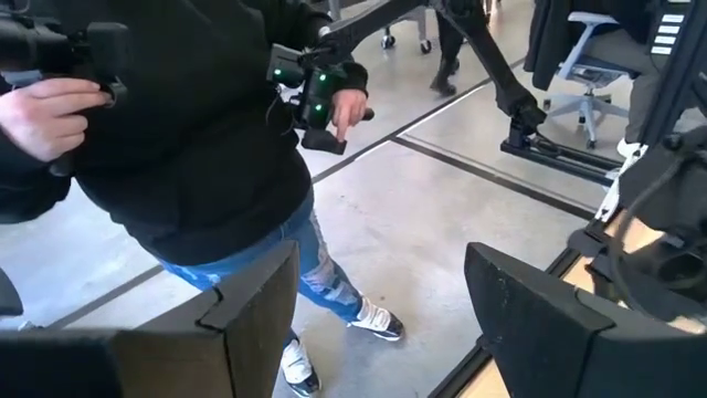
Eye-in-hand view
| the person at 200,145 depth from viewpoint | 52.8 cm. |
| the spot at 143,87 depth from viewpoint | 44.5 cm. |
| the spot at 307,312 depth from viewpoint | 160.3 cm. |
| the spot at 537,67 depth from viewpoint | 252.0 cm. |
